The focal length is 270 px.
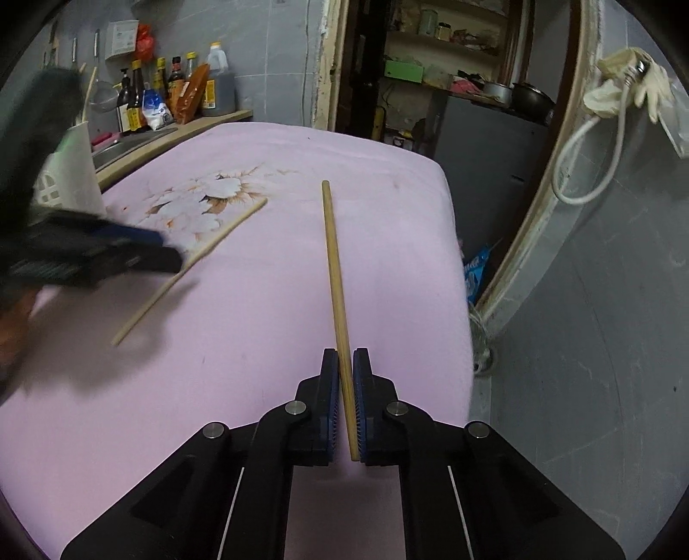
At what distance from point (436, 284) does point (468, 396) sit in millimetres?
79

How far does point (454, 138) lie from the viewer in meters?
0.850

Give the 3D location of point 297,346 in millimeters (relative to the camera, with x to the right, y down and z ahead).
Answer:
(-23, 31, 137)

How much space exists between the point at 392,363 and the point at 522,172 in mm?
1156

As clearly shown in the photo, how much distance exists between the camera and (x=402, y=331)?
0.483 feet

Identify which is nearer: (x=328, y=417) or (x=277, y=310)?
(x=328, y=417)

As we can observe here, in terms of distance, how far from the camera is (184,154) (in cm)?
34.5

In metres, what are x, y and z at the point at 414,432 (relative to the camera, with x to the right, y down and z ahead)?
(0.020, 0.041, 0.065)

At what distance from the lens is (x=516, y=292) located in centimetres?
81.6

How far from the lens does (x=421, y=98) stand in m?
1.456

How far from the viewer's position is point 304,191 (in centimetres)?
26.4

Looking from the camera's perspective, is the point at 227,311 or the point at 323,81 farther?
the point at 323,81

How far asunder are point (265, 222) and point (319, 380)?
0.538 feet

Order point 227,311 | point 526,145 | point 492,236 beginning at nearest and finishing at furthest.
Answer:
point 227,311, point 526,145, point 492,236

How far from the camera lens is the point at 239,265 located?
17.8cm

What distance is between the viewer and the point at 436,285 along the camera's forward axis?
17.4 centimetres

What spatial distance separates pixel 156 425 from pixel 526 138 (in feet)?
4.132

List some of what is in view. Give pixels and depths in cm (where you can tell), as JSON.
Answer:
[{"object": "darker chopstick", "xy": [334, 267], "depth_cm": 17.5}, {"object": "white holder", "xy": [71, 172]}, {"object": "pink flowered tabletop", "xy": [241, 345], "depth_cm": 13.5}]
